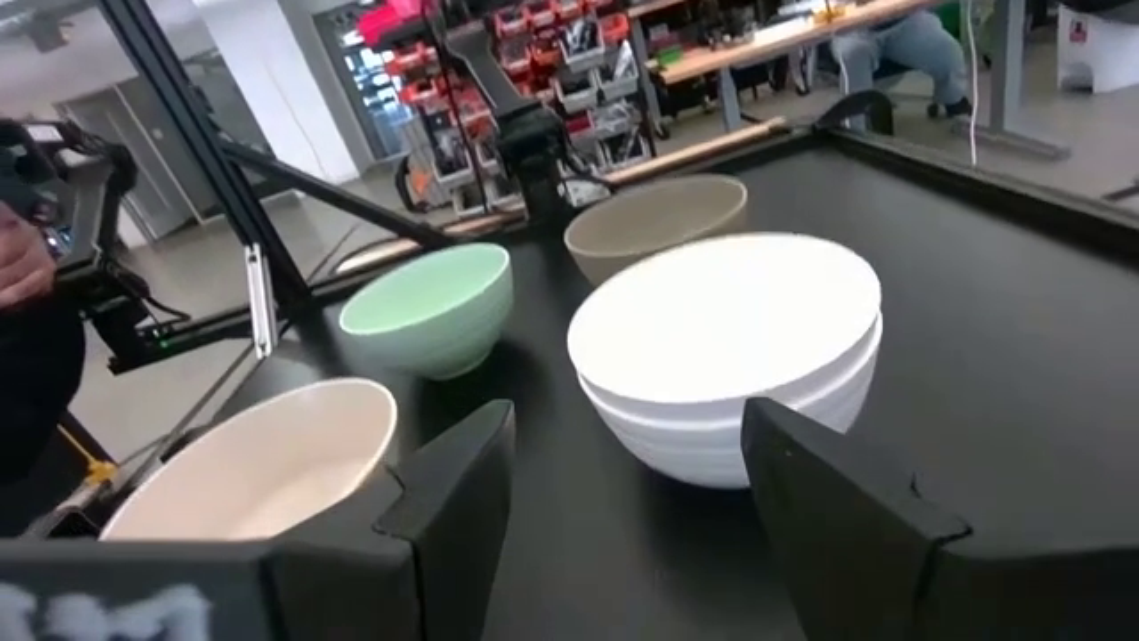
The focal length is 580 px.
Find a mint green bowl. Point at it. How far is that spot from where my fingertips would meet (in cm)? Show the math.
Where the fingertips would meet: pixel (627, 420), depth ~ 10.9 cm
Mint green bowl: pixel (410, 301), depth ~ 54.0 cm
Ahead = object depth - fingertip depth = 54.0 - 10.9 = 43.1 cm
Right of the fingertips ~ -16.2 cm
Down from the fingertips ~ -3.8 cm
Total distance = sqrt(ahead**2 + right**2 + down**2) = sqrt(43.1**2 + (-16.2)**2 + (-3.8)**2) = 46.2 cm
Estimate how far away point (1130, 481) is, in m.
0.246
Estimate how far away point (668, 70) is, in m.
2.354
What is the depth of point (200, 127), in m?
0.661
